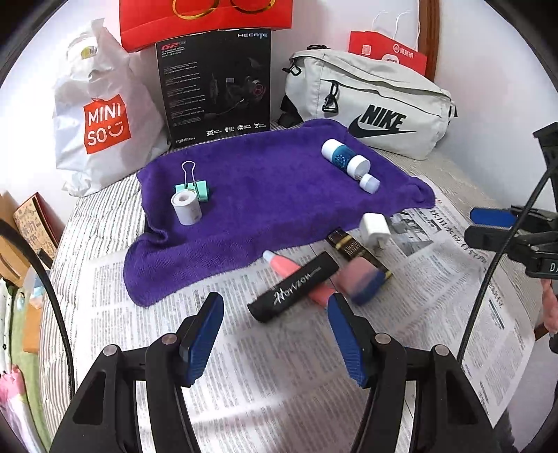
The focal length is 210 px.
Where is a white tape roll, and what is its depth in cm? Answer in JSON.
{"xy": [187, 208], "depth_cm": 21.2}
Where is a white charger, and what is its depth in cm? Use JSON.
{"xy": [376, 228], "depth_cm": 19.9}
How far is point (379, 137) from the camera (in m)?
0.354
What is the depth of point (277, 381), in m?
0.131
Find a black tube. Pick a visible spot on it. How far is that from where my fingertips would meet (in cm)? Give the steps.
Where the fingertips would meet: at (275, 297), depth ≈ 13.1 cm
Black tube: at (295, 288), depth ≈ 16.5 cm
Forward = object depth - fingertip depth = 16.5 - 13.1 = 3.4 cm
Right of the fingertips ≈ 1.5 cm
Down from the fingertips ≈ 0.1 cm
Straight-line distance = √(forward² + right² + down²) = √(3.4² + 1.5² + 0.1²) = 3.7 cm
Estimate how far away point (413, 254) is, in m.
0.209
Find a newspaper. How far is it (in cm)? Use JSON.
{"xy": [279, 383], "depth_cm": 12.9}
